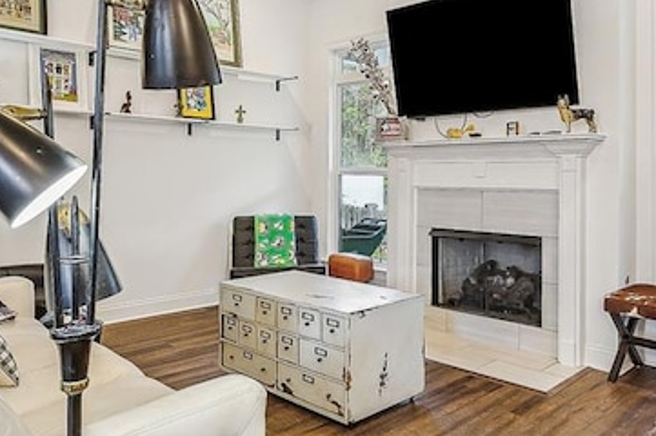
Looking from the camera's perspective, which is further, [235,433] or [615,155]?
[615,155]

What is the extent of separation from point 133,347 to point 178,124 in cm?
183

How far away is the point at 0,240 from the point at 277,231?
6.47 feet

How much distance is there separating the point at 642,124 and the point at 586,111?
1.25 feet

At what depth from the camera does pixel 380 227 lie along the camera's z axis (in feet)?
17.6

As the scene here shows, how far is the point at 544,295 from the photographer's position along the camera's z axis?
3730mm

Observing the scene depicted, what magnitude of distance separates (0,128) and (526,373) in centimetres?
311

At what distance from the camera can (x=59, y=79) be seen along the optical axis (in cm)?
425

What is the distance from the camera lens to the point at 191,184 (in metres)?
5.02

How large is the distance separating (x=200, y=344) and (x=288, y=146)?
2.27 meters

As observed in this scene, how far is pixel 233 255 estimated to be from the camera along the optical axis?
5069mm

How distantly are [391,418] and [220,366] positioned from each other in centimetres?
116

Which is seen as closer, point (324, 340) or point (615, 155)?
point (324, 340)

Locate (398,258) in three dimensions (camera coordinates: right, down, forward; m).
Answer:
(0.56, 0.31, 4.54)

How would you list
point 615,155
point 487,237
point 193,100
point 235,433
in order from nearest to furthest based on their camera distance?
point 235,433, point 615,155, point 487,237, point 193,100

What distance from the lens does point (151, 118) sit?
464 centimetres

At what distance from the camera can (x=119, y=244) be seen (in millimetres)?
4624

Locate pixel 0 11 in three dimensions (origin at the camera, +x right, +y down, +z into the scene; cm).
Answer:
(-212, -135, 395)

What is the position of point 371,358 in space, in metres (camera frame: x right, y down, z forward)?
(0.21, 0.65, 2.77)

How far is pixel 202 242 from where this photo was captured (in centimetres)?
513

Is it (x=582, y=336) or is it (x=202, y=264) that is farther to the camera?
(x=202, y=264)

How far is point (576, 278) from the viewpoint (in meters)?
3.48

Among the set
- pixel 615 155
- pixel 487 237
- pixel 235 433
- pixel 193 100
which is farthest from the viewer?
pixel 193 100
